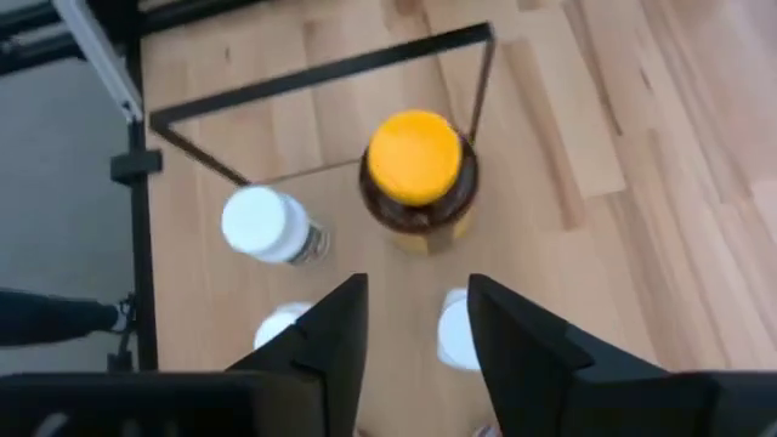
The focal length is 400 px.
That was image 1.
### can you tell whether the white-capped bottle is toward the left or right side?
left

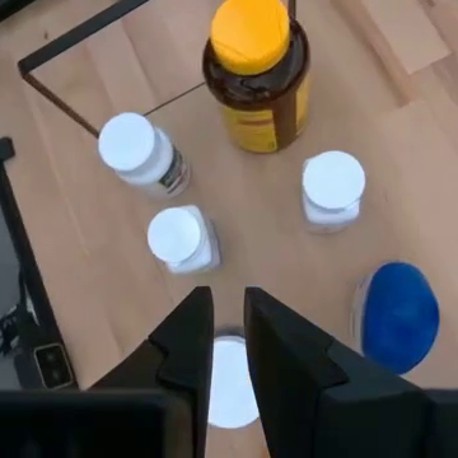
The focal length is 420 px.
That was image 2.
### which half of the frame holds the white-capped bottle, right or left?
left

